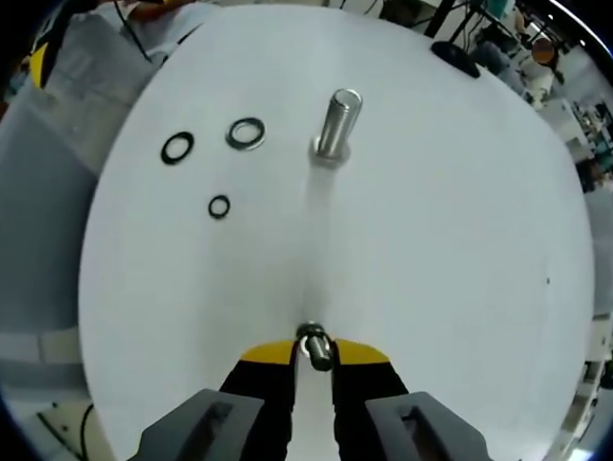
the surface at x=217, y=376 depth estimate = 13 cm.
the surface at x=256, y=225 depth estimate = 16 cm.
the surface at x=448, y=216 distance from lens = 18 cm.
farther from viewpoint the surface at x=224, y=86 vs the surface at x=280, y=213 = The surface at x=224, y=86.
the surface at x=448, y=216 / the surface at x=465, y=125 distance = 15 cm.
